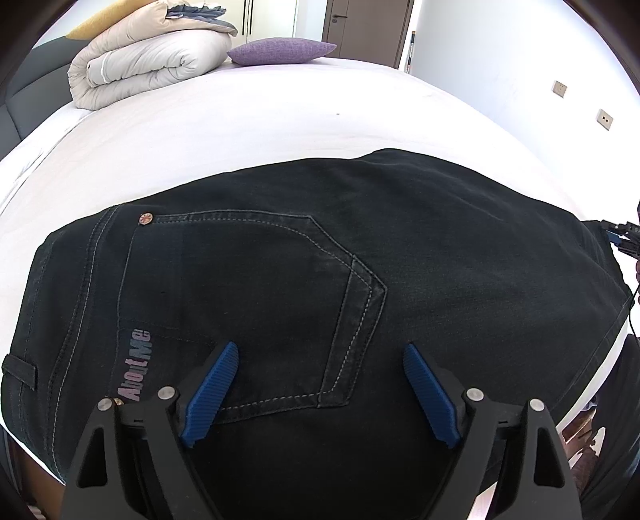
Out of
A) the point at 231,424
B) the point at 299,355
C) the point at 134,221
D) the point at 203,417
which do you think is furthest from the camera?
the point at 134,221

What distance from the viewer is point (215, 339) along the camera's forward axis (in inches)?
4.56

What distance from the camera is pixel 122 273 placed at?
0.12 m

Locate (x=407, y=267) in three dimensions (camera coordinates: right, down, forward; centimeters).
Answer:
(5.2, -0.6, 14.1)

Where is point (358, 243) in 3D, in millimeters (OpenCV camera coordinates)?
(23, -21, 150)

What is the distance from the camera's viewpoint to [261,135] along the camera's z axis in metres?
0.27

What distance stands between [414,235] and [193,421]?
15.9 centimetres

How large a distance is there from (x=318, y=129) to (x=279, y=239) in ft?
0.78

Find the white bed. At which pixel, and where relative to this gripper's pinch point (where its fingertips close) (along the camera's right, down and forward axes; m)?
(240, 120), offset (-0.124, -0.275, 0.176)

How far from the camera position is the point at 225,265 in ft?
0.44

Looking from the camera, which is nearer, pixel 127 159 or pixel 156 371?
pixel 156 371

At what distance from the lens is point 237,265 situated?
135 millimetres

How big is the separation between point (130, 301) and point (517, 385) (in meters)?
0.23

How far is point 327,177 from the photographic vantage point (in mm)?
185

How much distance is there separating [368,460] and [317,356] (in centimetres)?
6.0

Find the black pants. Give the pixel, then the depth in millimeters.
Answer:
[360,248], 148 millimeters

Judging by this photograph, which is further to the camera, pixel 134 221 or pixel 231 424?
pixel 134 221

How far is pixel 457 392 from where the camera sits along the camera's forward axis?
2.85 inches

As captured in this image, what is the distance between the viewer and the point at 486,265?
0.15 metres
